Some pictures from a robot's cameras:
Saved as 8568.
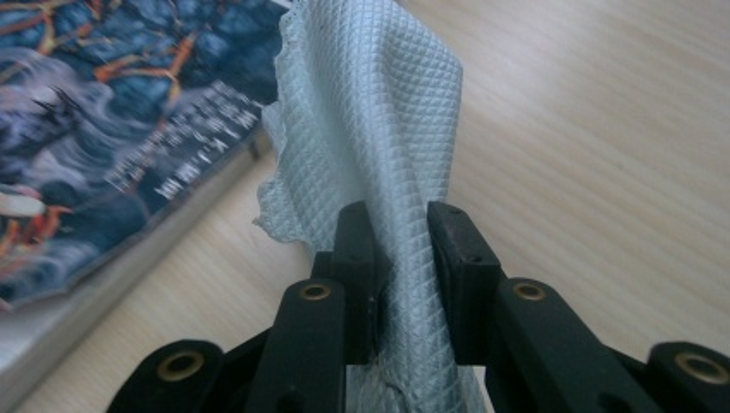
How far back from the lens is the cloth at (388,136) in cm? Around 9.3 cm.
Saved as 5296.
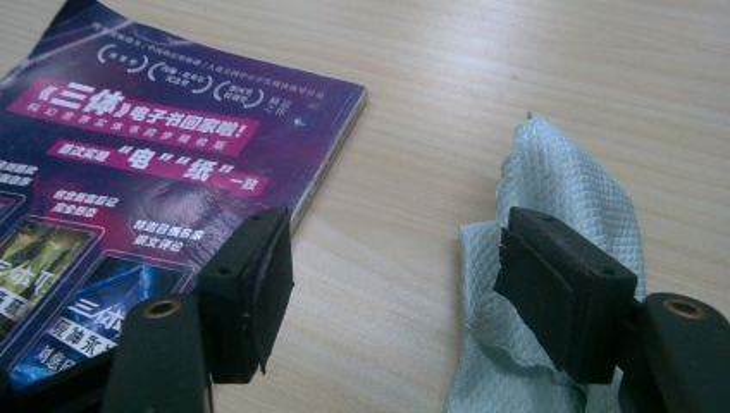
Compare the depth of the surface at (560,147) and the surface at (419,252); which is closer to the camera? The surface at (560,147).
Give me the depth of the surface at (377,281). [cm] Around 15.5 cm.
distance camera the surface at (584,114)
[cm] Around 19.6 cm.
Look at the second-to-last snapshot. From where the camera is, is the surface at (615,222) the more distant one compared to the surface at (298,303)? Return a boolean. True
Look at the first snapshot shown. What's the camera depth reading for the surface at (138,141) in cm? Around 15.4 cm.
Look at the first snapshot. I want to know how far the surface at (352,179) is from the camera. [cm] Around 9.9 cm.
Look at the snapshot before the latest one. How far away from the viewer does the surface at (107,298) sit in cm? Around 13.4 cm.
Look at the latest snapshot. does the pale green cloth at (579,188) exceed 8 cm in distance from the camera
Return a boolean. True
